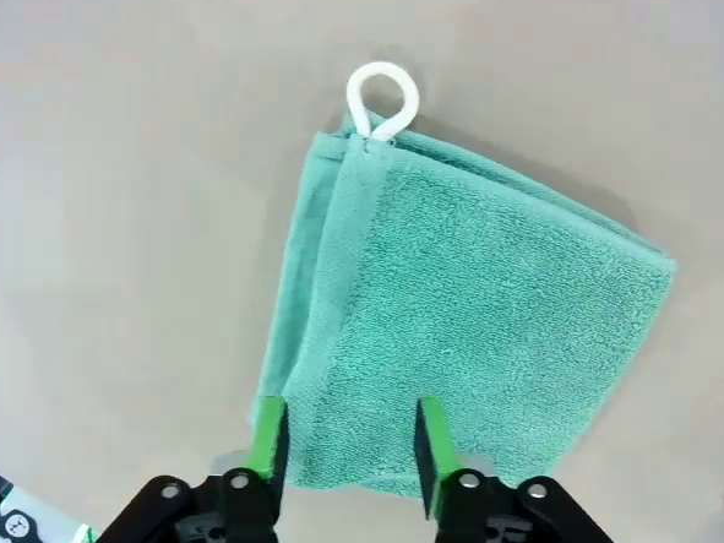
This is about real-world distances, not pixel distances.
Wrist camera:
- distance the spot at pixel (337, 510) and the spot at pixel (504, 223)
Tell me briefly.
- Close to 228 millimetres.
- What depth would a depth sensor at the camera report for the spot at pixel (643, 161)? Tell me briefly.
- About 176 millimetres from the camera.
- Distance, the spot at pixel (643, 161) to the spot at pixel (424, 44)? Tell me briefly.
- Around 115 millimetres, point to point.
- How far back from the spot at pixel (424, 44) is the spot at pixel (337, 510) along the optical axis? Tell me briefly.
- Around 111 millimetres, I think.
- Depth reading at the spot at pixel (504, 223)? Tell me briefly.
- It's roughly 171 millimetres from the lens.
